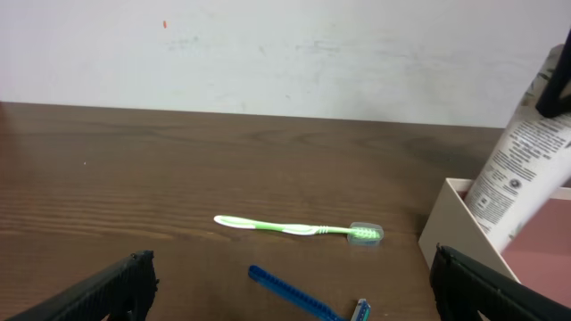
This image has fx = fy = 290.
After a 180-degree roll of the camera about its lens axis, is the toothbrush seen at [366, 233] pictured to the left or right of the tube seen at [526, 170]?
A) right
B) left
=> A
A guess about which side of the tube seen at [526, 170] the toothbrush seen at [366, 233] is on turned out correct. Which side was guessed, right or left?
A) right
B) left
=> B
